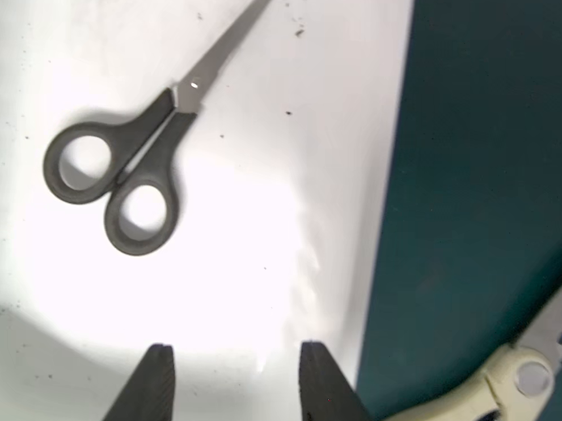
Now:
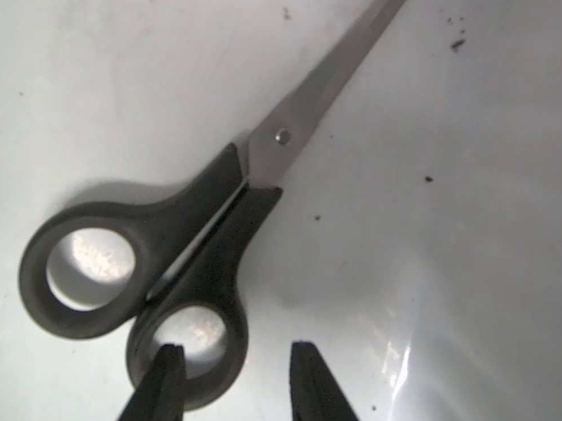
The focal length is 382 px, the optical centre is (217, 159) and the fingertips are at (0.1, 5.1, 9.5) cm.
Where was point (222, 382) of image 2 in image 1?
[161, 236]
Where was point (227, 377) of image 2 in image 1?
[164, 233]
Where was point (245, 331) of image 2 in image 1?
[177, 205]
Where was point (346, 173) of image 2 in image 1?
[238, 108]
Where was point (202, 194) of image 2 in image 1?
[150, 116]
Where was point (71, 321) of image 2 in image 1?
[70, 193]
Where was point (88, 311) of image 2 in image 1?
[82, 190]
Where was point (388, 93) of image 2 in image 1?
[260, 60]
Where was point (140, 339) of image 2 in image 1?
[113, 206]
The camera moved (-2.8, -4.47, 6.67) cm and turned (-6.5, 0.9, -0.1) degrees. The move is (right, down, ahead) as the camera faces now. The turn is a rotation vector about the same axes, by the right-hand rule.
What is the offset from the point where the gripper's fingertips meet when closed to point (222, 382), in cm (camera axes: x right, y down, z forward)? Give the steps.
In image 1: (161, 236)
Lens distortion: small
Without the rotation = (161, 236) rotated by (6.5, -0.9, 0.1) degrees = (156, 192)
Parallax in y = 192 − 382 = -190 px
Pixels from centre = 192 − 159 = 33 px
Depth = (focal length × move down − pixels from centre × move ahead) ÷ parallax = (382 × (-4.47) − 33 × 6.67) ÷ (-190) = (-1707.54 − 220.11) ÷ (-190) = -1927.65 ÷ (-190) = 10.1 cm
Right of the camera ≈ 0.1 cm
Down from the camera ≈ 5.5 cm
From the fingertips = (right, down, depth) − fingertips = (0.1, 5.5, 10.1) − (0.1, 5.1, 9.5) = (0.0, 0.4, 0.6) cm
If I closed now, would that point be between the fingertips? yes
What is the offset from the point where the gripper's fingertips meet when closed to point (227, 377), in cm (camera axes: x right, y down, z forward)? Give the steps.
In image 1: (164, 233)
Lens distortion: small
Without the rotation = (164, 233) rotated by (6.5, -0.9, 0.1) degrees = (159, 189)
Parallax in y = 189 − 377 = -188 px
Pixels from centre = 189 − 159 = 30 px
Depth = (focal length × move down − pixels from centre × move ahead) ÷ parallax = (382 × (-4.47) − 30 × 6.67) ÷ (-188) = (-1707.54 − 200.1) ÷ (-188) = -1907.64 ÷ (-188) = 10.1 cm
Right of the camera ≈ 0.3 cm
Down from the camera ≈ 5.4 cm
From the fingertips = (right, down, depth) − fingertips = (0.3, 5.4, 10.1) − (0.1, 5.1, 9.5) = (0.2, 0.3, 0.6) cm
If I closed now, would that point be between the fingertips? yes
